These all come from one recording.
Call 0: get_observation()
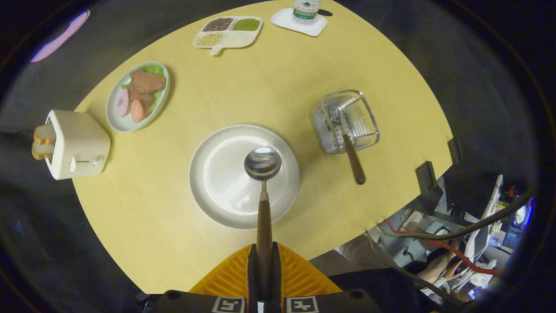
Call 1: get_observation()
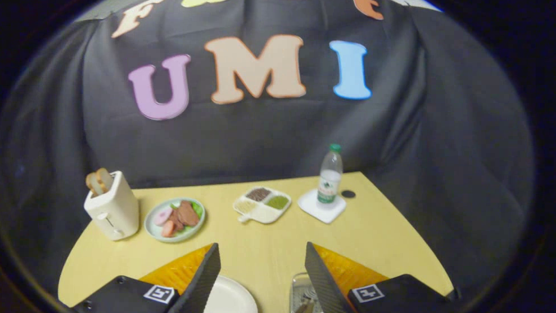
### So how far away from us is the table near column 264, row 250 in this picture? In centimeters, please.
40.1 centimeters.

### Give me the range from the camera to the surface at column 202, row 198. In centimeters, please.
Close to 61.7 centimeters.

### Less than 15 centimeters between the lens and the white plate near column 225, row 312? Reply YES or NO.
NO.

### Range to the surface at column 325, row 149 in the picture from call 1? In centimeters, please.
It's about 82.6 centimeters away.

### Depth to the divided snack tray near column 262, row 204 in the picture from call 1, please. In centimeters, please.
That's 57.2 centimeters.

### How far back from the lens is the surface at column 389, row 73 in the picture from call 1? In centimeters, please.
69.4 centimeters, roughly.

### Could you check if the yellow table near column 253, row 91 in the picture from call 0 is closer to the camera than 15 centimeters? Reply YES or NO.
NO.

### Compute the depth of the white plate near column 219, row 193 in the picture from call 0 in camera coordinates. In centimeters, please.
It's roughly 34.0 centimeters from the lens.

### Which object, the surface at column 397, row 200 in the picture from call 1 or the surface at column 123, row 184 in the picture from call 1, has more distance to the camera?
The surface at column 397, row 200 in the picture from call 1 lies farther out.

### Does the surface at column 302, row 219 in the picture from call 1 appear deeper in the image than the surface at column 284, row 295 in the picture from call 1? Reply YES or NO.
YES.

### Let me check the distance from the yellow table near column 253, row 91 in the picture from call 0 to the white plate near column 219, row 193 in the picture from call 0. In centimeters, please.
I get 24.7 centimeters.

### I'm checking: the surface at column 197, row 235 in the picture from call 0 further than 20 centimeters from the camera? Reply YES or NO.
YES.

